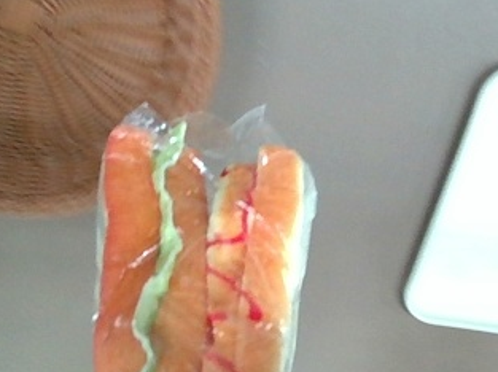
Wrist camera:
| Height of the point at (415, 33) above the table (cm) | 0.0 |
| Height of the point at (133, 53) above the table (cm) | 1.6 |
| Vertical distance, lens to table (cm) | 49.8 |
